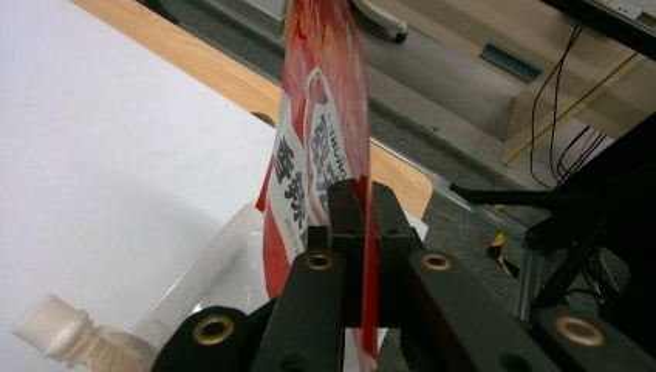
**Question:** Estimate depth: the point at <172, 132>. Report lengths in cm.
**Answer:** around 38.4 centimetres

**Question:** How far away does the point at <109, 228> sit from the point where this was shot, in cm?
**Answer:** around 30.8 centimetres

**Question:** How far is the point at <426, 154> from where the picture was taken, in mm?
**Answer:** around 1382 millimetres

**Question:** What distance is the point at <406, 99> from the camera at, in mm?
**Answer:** around 1539 millimetres

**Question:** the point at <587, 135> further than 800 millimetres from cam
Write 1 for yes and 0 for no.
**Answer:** 1

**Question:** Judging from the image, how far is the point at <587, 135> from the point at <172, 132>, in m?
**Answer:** around 1.604 metres

